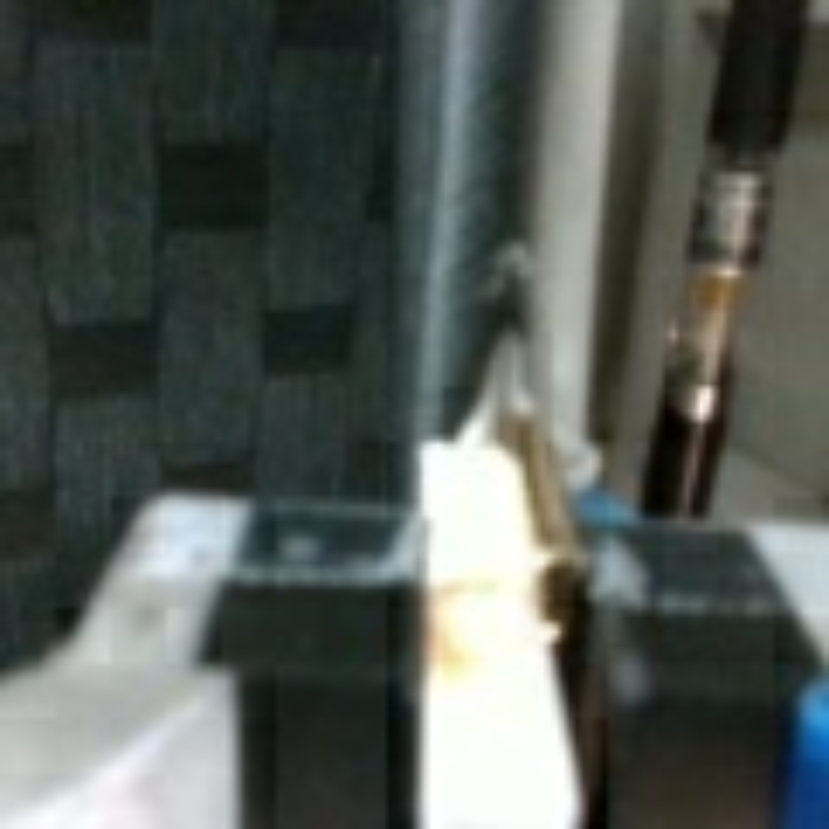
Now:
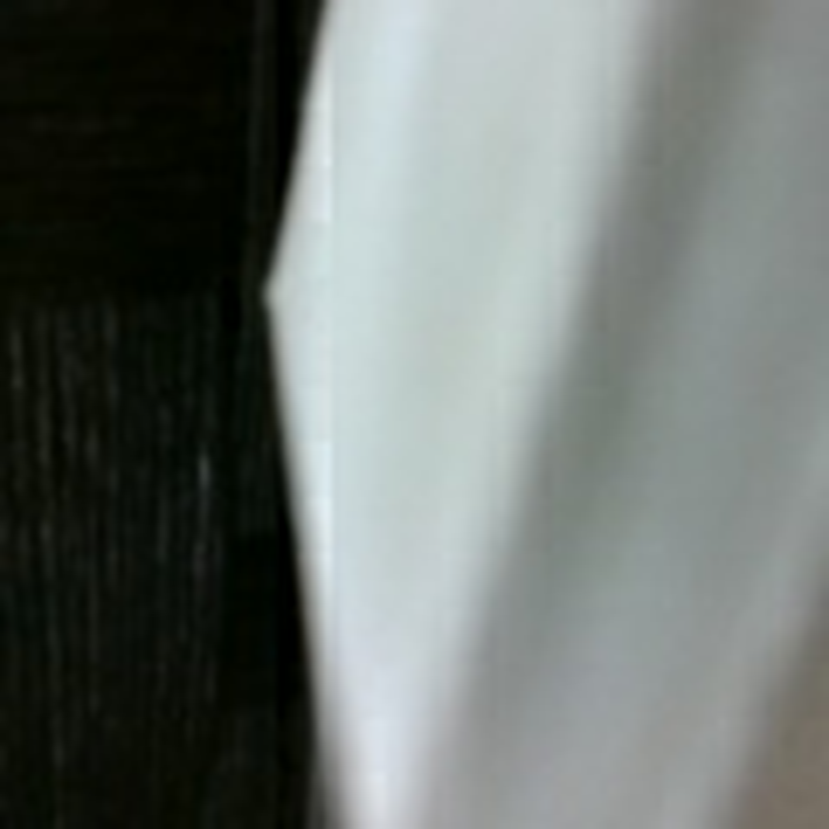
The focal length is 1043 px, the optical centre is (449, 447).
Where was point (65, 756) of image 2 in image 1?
out of view
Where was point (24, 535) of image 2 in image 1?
out of view
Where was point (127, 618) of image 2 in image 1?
out of view
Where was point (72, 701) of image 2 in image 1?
out of view
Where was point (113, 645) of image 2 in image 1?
out of view
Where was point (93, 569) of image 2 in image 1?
out of view
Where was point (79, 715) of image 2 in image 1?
out of view
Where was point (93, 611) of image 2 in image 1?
out of view
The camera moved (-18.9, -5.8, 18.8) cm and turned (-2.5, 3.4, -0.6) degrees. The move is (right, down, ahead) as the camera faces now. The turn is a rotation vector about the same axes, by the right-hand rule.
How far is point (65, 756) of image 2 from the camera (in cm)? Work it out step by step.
Same point in image 1: out of view, so can't triangulate
Estimated depth ≈ 12.5 cm
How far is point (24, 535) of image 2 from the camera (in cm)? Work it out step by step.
Same point in image 1: out of view, so can't triangulate
Estimated depth ≈ 10.9 cm
